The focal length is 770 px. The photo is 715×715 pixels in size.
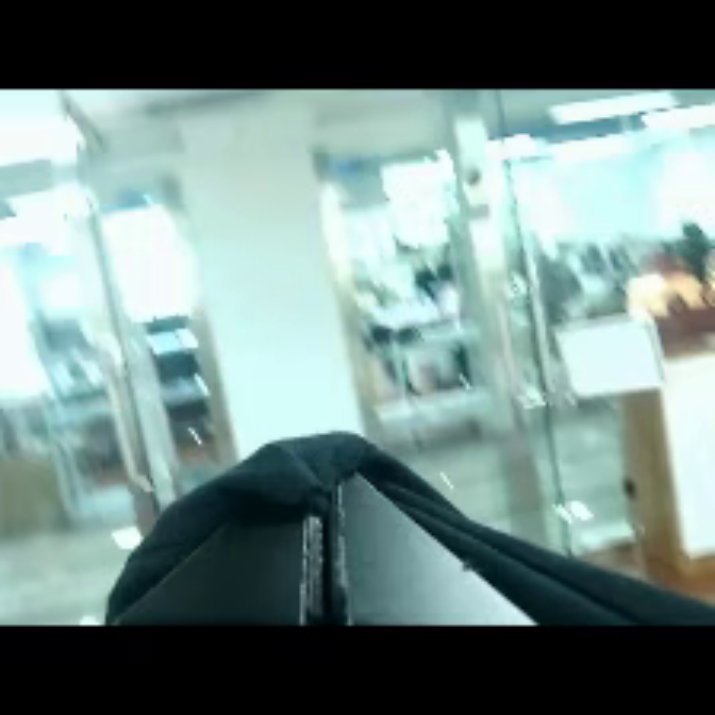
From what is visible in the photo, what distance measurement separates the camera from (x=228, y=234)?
227.7 cm

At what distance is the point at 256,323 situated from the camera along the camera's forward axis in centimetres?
228.0

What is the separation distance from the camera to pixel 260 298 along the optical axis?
227.9 centimetres
